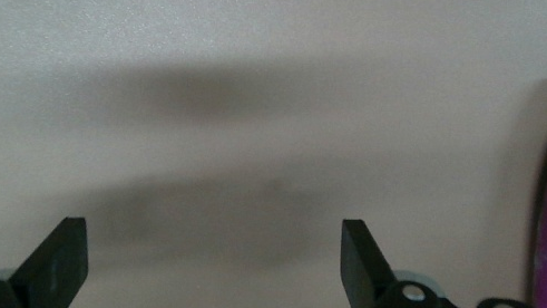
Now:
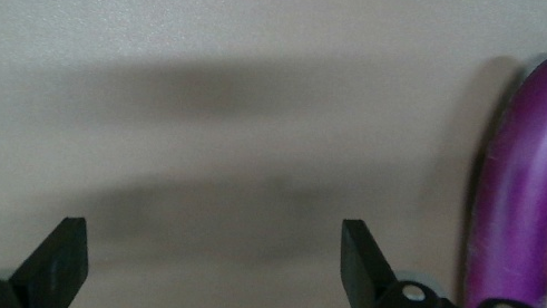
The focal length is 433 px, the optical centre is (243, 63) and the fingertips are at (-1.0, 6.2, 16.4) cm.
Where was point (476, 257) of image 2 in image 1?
[540, 271]
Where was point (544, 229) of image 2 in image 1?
out of view
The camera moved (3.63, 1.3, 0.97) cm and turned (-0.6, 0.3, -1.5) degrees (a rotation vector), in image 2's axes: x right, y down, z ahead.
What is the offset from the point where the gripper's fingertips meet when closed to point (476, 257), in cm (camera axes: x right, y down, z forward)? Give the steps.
Match in image 1: (540, 271)
Lens distortion: small
Without the rotation = (540, 271) rotated by (0.6, -0.3, 1.5) degrees = (530, 272)
Disparity in x = 530 − 476 = 54 px
Pixels from centre = 530 − 243 = 287 px
Depth = (focal length × move right − pixels from centre × move ahead) / disparity = (433 × 3.63 − 287 × 0.97) / 54 = (1571.79 − 278.39) / 54 = 1293.4 / 54 = 24.0 cm
Right of the camera ≈ 13.1 cm
Down from the camera ≈ 10.8 cm
Offset = (right, down, depth) − fingertips = (13.1, 10.8, 24.0) − (-1.0, 6.2, 16.4) = (14.1, 4.6, 7.6) cm
Between the fingers? no
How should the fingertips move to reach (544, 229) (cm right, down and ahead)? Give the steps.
Match in image 1: out of view, so can't triangulate
Estimated depth ≈ 21.5 cm
Right of the camera ≈ 15.1 cm
Down from the camera ≈ 8.3 cm
Offset = (right, down, depth) − fingertips = (15.1, 8.3, 21.5) − (-1.0, 6.2, 16.4) = (16.1, 2.1, 5.1) cm
Between the fingers? no
